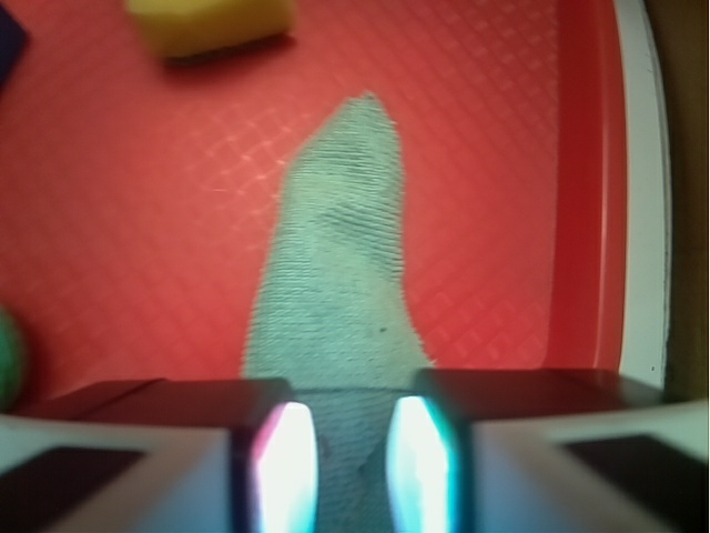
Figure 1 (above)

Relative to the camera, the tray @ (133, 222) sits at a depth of 121 mm.
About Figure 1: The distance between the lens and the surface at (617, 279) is 118 mm.
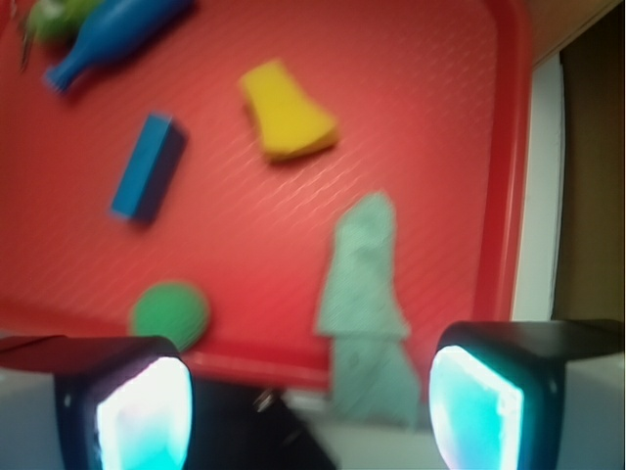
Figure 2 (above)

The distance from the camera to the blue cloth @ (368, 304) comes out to 190 mm.
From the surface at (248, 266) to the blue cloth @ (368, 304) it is 80 mm.
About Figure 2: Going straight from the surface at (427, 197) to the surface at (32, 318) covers 277 mm.
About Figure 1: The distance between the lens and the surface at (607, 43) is 125 mm.
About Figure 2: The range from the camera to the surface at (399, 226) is 215 mm.
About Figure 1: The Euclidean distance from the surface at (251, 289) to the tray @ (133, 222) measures 46 mm.
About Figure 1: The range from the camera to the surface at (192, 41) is 113 mm.
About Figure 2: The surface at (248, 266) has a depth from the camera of 213 mm.
